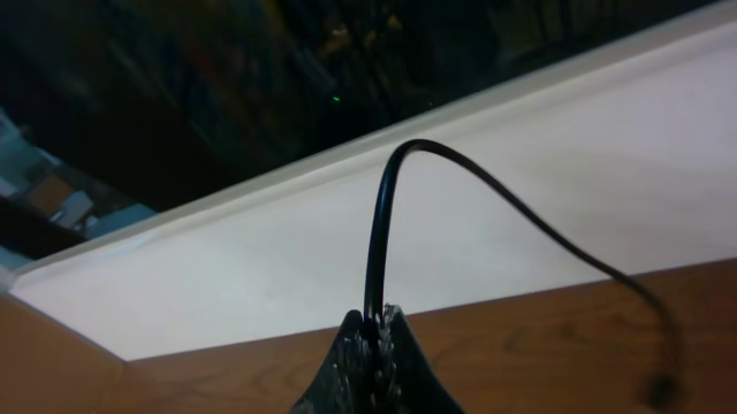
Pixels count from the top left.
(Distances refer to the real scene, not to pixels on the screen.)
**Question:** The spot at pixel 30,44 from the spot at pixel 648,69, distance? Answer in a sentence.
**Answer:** The vector from the spot at pixel 30,44 to the spot at pixel 648,69 has a length of 165.9 cm.

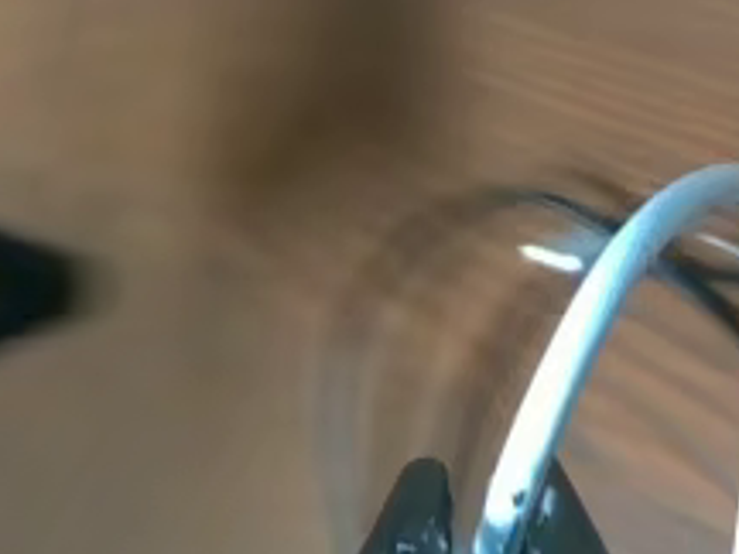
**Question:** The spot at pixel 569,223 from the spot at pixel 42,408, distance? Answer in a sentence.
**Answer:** The vector from the spot at pixel 569,223 to the spot at pixel 42,408 has a length of 25.3 cm.

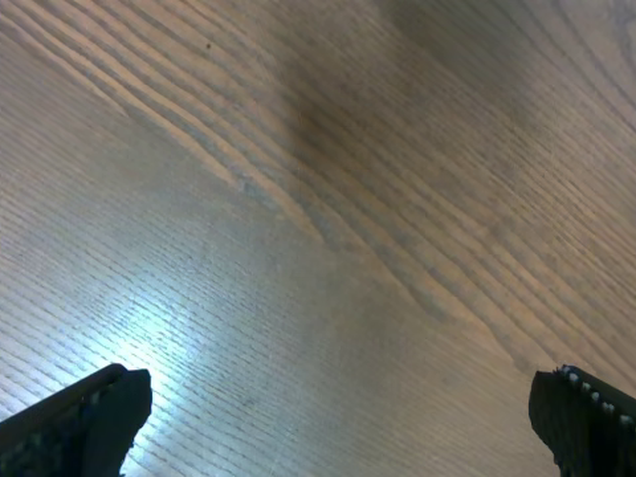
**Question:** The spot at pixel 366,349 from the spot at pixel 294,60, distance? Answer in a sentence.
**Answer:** The vector from the spot at pixel 366,349 to the spot at pixel 294,60 has a length of 18.9 cm.

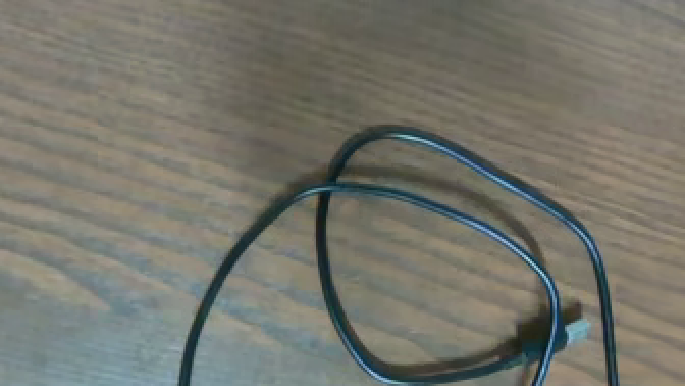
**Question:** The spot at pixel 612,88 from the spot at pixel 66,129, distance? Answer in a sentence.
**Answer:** The vector from the spot at pixel 612,88 to the spot at pixel 66,129 has a length of 25.1 cm.

